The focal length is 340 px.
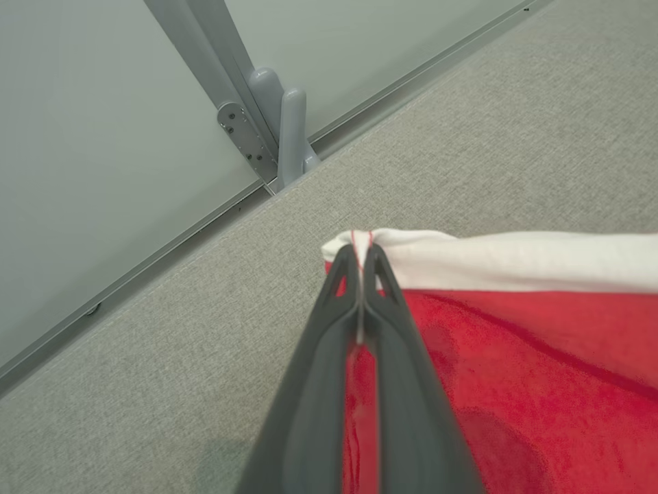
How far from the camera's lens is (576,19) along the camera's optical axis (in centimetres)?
20.9

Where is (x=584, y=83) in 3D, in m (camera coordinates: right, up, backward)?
(0.152, 0.097, -0.182)

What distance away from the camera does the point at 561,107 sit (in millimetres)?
174

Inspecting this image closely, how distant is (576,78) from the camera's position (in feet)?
0.60

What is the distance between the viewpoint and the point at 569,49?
195mm

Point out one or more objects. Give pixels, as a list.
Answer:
- garment (598, 344)
- metal post (267, 110)

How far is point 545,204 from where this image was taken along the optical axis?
152 millimetres

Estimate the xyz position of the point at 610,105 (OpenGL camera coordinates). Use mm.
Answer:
(162, 81, -175)

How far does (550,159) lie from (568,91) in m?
0.06

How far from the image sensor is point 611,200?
0.15m

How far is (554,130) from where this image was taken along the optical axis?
168 millimetres

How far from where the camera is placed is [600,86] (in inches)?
7.13
